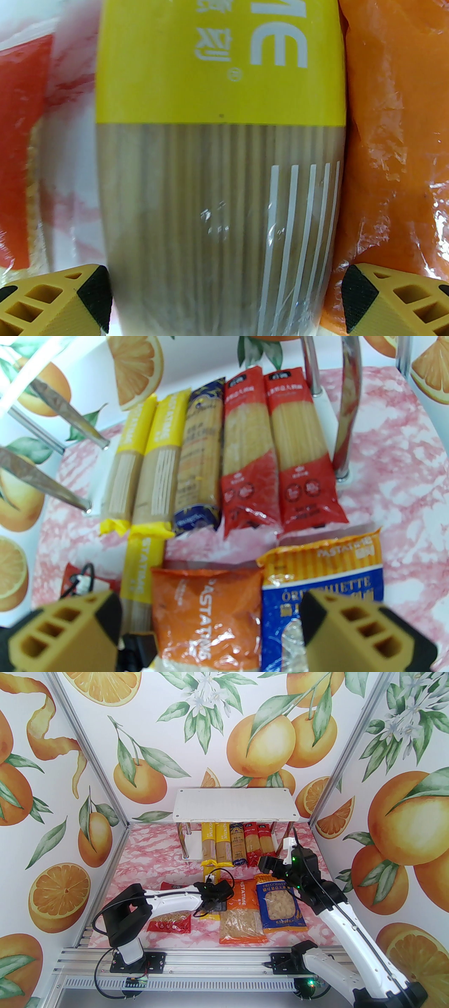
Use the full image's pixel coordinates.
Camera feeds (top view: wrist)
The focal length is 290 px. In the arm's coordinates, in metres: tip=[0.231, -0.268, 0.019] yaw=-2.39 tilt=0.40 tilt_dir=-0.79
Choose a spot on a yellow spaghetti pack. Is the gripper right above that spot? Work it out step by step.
Yellow spaghetti pack: pixel (221, 115)
Going straight down, the gripper lands at: (211, 275)
Error right in the image: about 0.002 m
Error up in the image: about 0.054 m
Image right, in the arm's axes = (cos(yaw), sin(yaw)) = (cos(-2.39), sin(-2.39)) = (-0.731, -0.683)
Image up, in the arm's axes = (-sin(yaw), cos(yaw)) = (0.683, -0.731)
Move = error right * image right + error up * image up = 0.002 * (-0.731, -0.683) + 0.054 * (0.683, -0.731) = (0.035, -0.041) m
Target = tip + move = (0.231, -0.268) + (0.035, -0.041) = (0.266, -0.309) m
Distance to move = sqrt(0.035^2 + (-0.041)^2) = 0.054 m
Lined up (within 0.02 m)? 0.054 >= 0.02, so no
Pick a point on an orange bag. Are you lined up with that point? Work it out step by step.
Orange bag: pixel (420, 137)
Going straight down, the gripper lands at: (211, 275)
Error right in the image: about 0.057 m
Error up in the image: about 0.049 m
Image right, in the arm's axes = (cos(yaw), sin(yaw)) = (cos(-2.39), sin(-2.39)) = (-0.731, -0.683)
Image up, in the arm's axes = (-sin(yaw), cos(yaw)) = (0.683, -0.731)
Move = error right * image right + error up * image up = 0.057 * (-0.731, -0.683) + 0.049 * (0.683, -0.731) = (-0.008, -0.075) m
Target = tip + move = (0.231, -0.268) + (-0.008, -0.075) = (0.223, -0.343) m
Distance to move = sqrt((-0.008)^2 + (-0.075)^2) = 0.075 m
Lined up (within 0.02 m)? 0.075 >= 0.02, so no
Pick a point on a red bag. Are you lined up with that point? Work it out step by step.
Red bag: pixel (0, 158)
Going straight down, the gripper lands at: (211, 275)
Error right in the image: about -0.073 m
Error up in the image: about 0.041 m
Image right, in the arm's axes = (cos(yaw), sin(yaw)) = (cos(-2.39), sin(-2.39)) = (-0.731, -0.683)
Image up, in the arm's axes = (-sin(yaw), cos(yaw)) = (0.683, -0.731)
Move = error right * image right + error up * image up = -0.073 * (-0.731, -0.683) + 0.041 * (0.683, -0.731) = (0.081, 0.020) m
Target = tip + move = (0.231, -0.268) + (0.081, 0.020) = (0.312, -0.248) m
Distance to move = sqrt(0.081^2 + 0.020^2) = 0.083 m
Lined up (within 0.02 m)? 0.083 >= 0.02, so no
